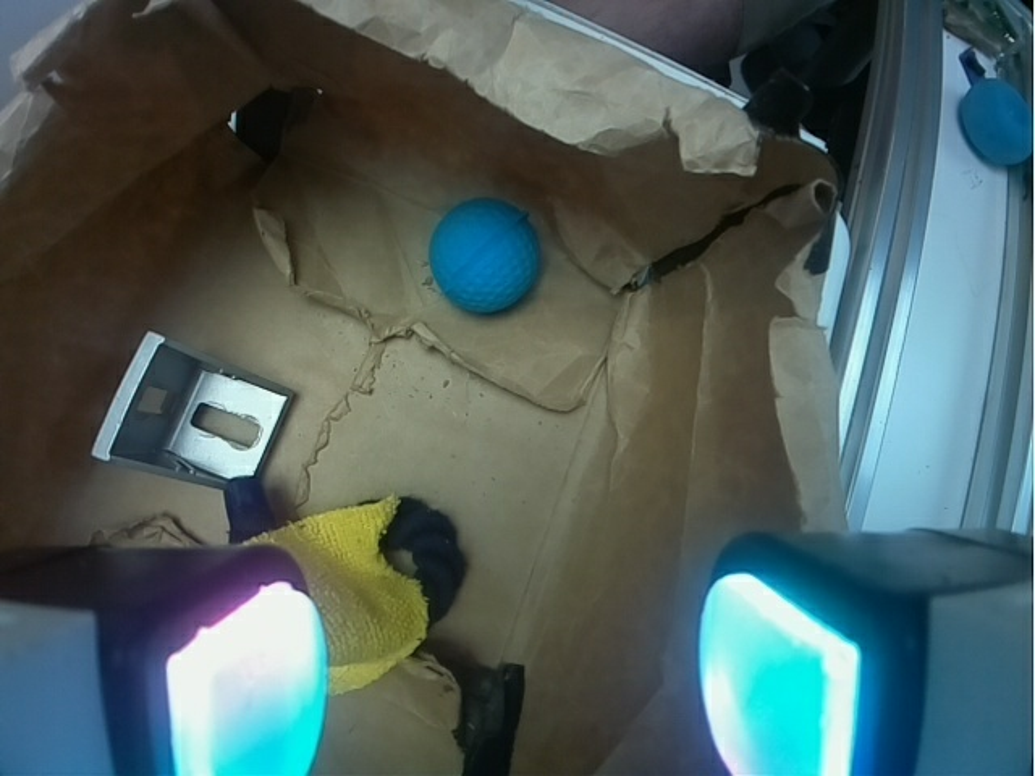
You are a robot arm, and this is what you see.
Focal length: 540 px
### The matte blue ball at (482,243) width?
3.9cm

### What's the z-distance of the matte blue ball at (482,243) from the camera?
18.7cm

